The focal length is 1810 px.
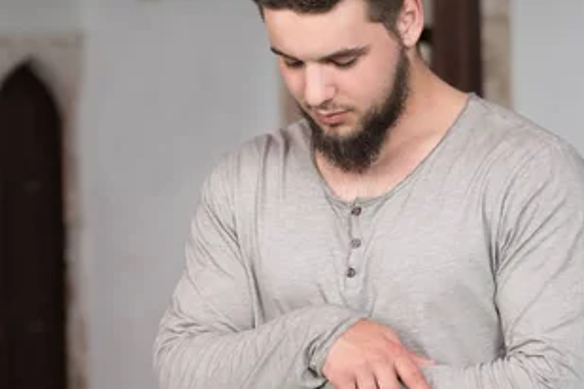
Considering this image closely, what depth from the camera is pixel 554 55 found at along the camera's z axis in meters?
8.94

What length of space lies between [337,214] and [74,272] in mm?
8055

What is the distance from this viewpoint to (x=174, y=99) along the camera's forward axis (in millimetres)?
9800

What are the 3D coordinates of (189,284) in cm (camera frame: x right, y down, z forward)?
(-12, 11, 220)

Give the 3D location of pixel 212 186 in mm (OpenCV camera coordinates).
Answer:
(-97, -10, 2208)

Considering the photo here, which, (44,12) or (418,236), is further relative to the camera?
(44,12)

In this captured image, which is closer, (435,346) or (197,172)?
(435,346)

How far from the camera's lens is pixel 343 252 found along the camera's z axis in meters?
2.09

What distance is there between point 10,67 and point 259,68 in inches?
51.8

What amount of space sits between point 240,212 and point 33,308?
7.84 m

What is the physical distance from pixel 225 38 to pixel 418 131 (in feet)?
25.0

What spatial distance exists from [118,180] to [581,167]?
8025mm

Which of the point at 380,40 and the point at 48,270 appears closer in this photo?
the point at 380,40

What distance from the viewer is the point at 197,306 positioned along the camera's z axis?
218 centimetres

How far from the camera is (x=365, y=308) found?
2.08 meters

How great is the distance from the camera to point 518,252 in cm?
201

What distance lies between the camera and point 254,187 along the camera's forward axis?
2.18m

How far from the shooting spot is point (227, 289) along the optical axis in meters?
2.17

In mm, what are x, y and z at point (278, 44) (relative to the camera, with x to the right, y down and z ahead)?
(-15, -166, 1997)

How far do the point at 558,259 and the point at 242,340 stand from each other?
1.22 feet

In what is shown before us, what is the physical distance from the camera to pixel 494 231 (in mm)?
2028
